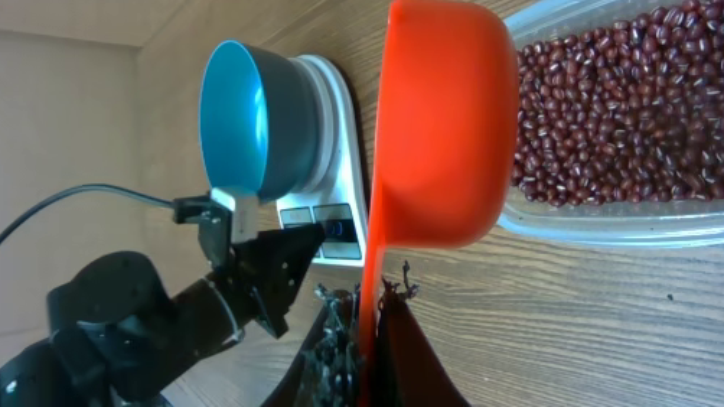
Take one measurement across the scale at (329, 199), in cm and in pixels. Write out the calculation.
Real size ≈ 21.3 cm
Edges: (321, 58), (321, 263)
Size in the image = 263 − 58 = 205 px
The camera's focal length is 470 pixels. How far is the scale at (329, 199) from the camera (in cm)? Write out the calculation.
Distance = focal length × real size / size in the image = 470 × 21.3 / 205 = 48.8 cm
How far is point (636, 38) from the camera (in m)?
0.227
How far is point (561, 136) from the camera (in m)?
0.253
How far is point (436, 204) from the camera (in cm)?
8.8
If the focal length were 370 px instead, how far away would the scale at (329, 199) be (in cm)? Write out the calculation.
Distance = focal length × real size / size in the image = 370 × 21.3 / 205 = 38.4 cm
